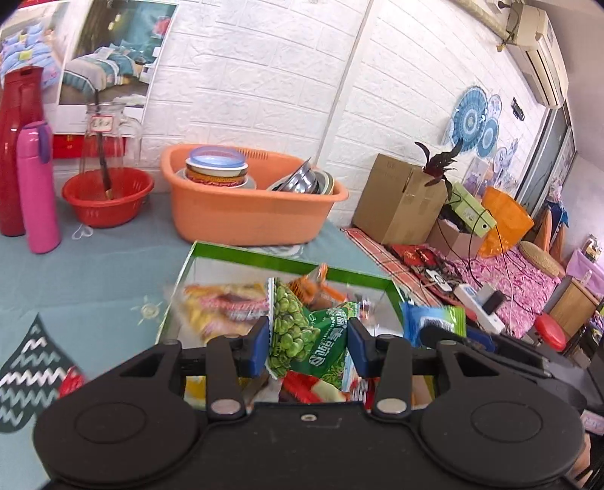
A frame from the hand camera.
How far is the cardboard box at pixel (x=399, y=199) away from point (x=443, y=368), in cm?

75.3 centimetres

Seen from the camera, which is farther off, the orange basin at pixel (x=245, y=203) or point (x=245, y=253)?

the orange basin at pixel (x=245, y=203)

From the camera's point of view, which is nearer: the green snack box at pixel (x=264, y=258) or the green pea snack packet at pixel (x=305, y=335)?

the green pea snack packet

